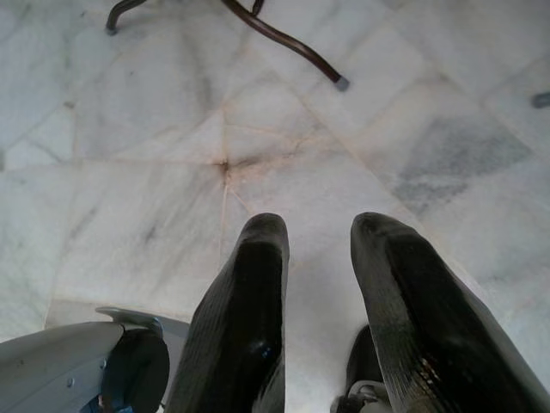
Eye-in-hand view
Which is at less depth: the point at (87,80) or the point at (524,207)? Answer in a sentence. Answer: Between the point at (87,80) and the point at (524,207), the lens is nearest to the point at (524,207).
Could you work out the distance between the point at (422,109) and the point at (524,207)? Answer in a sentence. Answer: In the real scene, the point at (422,109) and the point at (524,207) are separated by 26.4 cm, point to point.
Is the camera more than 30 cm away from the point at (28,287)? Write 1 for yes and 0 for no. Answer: 1
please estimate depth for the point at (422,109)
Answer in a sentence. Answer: Seen from the camera, the point at (422,109) lies at a depth of 71.0 cm.
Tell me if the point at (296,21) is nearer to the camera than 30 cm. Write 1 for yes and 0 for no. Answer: 0
